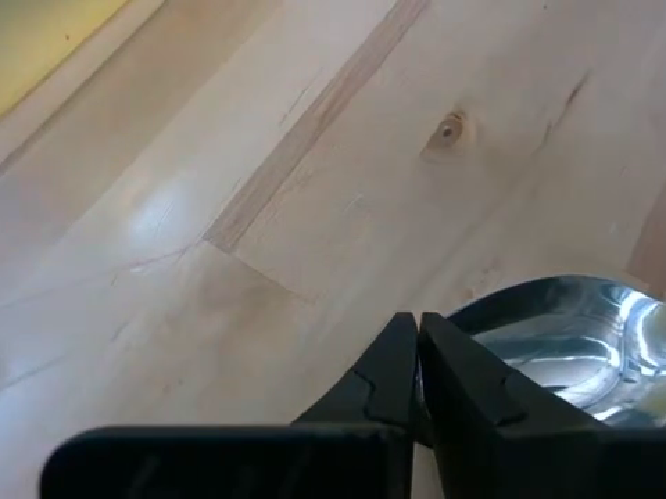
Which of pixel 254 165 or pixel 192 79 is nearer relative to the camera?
pixel 254 165

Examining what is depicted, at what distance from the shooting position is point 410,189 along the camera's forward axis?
125 millimetres

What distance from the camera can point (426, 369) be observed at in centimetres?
9.0

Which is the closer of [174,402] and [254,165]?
[174,402]

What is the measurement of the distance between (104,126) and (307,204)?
3.33 inches

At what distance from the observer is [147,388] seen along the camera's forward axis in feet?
0.39

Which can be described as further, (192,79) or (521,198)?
(192,79)

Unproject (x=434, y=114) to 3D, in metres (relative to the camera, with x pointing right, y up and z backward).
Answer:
(0.031, 0.041, -0.134)

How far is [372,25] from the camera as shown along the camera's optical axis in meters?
0.16

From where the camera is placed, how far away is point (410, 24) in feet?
0.50

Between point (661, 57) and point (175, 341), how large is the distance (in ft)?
0.53

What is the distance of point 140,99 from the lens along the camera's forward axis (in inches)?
6.54

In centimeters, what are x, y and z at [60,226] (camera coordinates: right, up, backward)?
(-8.4, 0.7, -14.8)

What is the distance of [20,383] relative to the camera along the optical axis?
0.13 metres

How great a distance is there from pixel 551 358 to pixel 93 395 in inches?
4.52

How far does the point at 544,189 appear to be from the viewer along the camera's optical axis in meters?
0.12

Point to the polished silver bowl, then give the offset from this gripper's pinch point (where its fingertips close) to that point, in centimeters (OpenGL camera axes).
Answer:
[568, 345], offset (3.5, -0.3, 0.6)

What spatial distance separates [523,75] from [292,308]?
0.10 metres
